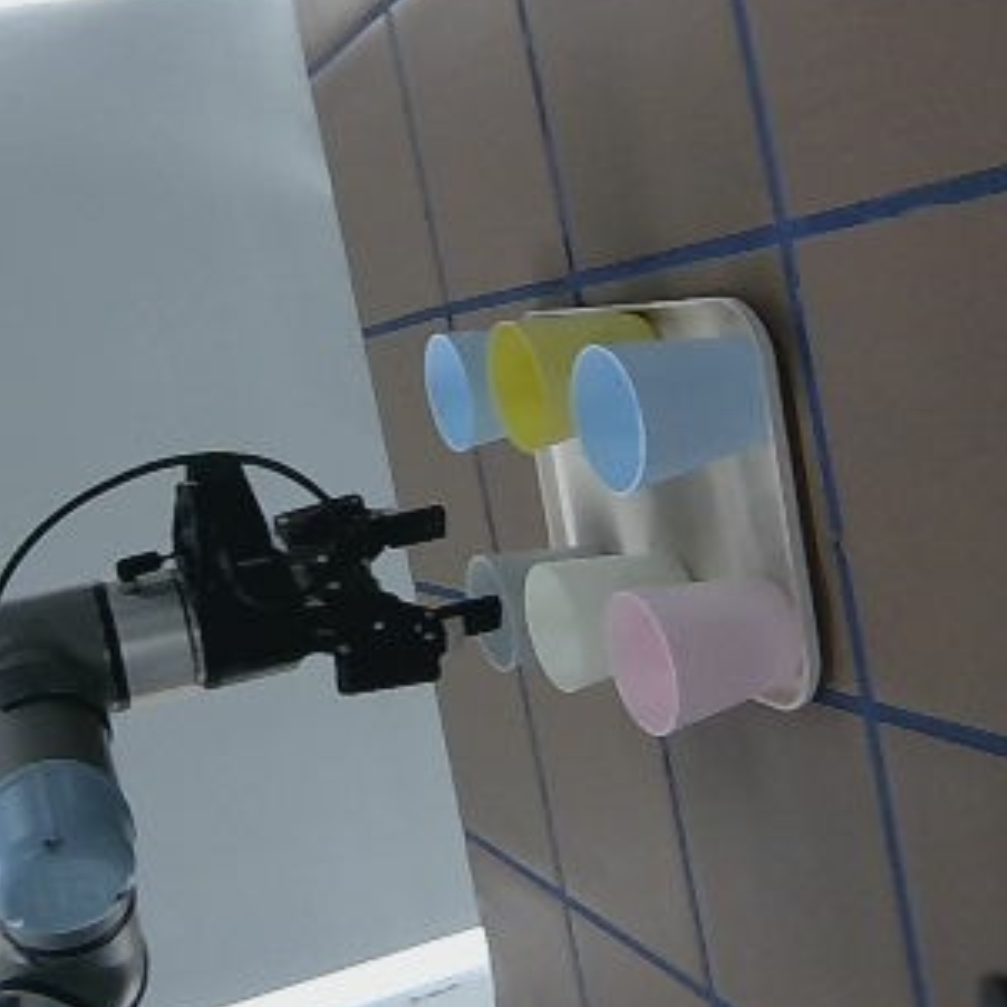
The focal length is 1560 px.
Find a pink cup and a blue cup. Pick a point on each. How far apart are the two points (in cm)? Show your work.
Pink cup: pixel (694, 647), depth ~ 77.7 cm
Blue cup: pixel (664, 409), depth ~ 75.3 cm
Difference in the image plane ~ 11.9 cm
Depth difference = 77.7 - 75.3 = 2.4 cm
Distance = sqrt(difference in the image plane**2 + depth difference**2) = sqrt(11.9**2 + 2.4**2) = 12.1 cm
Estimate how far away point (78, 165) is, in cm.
254.1
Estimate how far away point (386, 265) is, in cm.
132.2
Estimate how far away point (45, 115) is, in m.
2.524
